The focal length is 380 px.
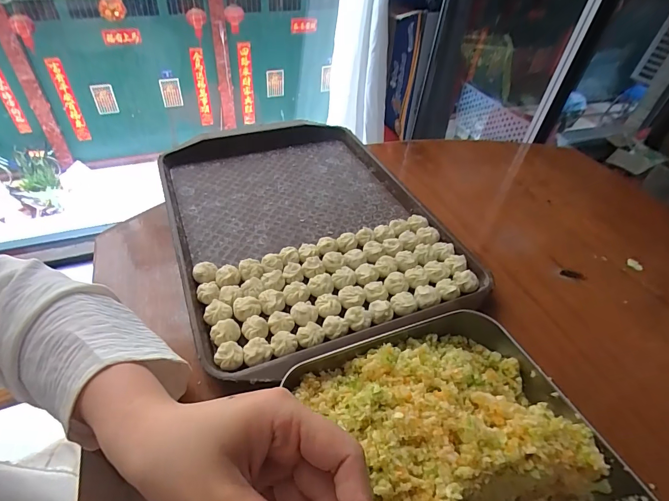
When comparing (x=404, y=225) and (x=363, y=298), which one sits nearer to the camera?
(x=363, y=298)

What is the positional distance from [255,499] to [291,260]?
251 millimetres

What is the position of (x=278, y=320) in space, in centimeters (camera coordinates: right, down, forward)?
(-5.3, 6.4, 34.2)

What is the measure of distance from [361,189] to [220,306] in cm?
27.3

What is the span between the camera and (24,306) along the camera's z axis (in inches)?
10.53

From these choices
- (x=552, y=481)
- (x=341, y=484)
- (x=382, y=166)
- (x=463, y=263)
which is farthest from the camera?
(x=382, y=166)

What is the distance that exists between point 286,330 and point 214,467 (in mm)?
171

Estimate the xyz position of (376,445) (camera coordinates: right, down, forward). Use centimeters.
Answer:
(2.5, 11.9, 23.2)

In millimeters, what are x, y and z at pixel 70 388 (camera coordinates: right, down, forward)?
(-168, 87, 225)

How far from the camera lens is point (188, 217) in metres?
0.460

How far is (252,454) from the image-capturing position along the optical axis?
0.178 meters

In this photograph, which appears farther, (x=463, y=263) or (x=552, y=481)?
(x=463, y=263)

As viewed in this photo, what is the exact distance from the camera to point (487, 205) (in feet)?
1.888

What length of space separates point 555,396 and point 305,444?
0.205 m

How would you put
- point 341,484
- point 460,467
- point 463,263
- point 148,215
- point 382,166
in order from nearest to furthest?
point 341,484
point 460,467
point 463,263
point 148,215
point 382,166

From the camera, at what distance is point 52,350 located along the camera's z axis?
9.65 inches

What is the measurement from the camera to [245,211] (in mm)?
476

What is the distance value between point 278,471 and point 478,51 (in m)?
1.176

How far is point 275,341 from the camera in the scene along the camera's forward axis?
32.6cm

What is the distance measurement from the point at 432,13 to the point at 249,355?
1.186 meters

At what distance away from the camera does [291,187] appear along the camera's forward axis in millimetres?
522

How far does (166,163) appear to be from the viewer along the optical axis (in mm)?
529

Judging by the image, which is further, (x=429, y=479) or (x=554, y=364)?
(x=554, y=364)
